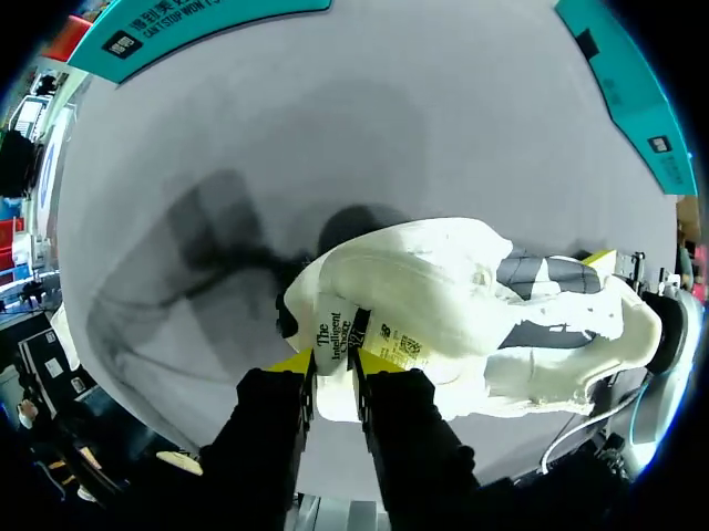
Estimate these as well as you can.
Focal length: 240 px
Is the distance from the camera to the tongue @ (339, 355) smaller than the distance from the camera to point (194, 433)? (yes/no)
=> Yes.
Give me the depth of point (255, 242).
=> 16.6 centimeters.
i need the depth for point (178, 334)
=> 18.8 centimeters.
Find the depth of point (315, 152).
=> 15.3 centimeters.
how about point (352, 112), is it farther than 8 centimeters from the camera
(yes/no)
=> Yes.
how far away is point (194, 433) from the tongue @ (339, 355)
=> 31.4 centimeters.
